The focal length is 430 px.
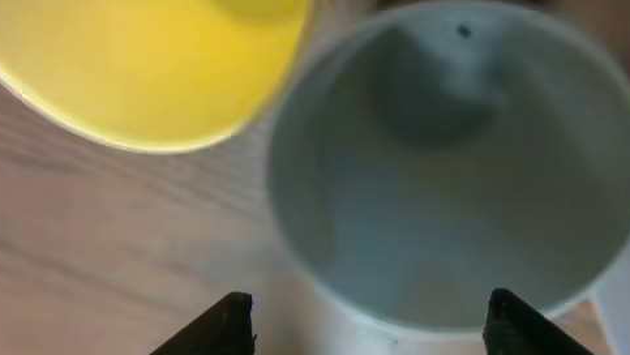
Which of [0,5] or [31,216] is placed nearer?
[0,5]

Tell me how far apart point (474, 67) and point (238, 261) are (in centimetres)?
14.4

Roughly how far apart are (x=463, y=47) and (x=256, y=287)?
0.503 ft

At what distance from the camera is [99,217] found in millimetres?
221

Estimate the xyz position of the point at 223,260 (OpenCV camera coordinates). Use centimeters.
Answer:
(-4.5, 4.1, 21.8)

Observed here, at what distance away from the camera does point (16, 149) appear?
0.211 metres

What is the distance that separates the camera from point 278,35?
0.153 metres

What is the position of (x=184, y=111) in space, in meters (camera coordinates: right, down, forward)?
(-0.029, -0.015, 0.100)

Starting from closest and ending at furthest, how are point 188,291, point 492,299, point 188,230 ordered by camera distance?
point 492,299
point 188,230
point 188,291

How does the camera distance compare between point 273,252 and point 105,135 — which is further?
point 273,252

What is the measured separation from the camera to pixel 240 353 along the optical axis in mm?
96

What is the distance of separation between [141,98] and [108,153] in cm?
11.2

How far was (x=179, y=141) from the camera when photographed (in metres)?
0.090

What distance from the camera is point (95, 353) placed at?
0.275 m

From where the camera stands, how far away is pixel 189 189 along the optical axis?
7.96 inches

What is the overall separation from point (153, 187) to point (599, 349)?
23.1 cm

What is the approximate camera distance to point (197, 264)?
0.733 ft

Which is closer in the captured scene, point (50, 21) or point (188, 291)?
point (50, 21)

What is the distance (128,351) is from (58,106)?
0.220 metres

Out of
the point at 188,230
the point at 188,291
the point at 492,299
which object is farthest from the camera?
the point at 188,291

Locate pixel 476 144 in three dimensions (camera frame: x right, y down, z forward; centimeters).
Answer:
(6.1, -1.3, 15.5)

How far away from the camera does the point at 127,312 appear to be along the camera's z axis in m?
0.252

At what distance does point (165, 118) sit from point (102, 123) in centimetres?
1.2
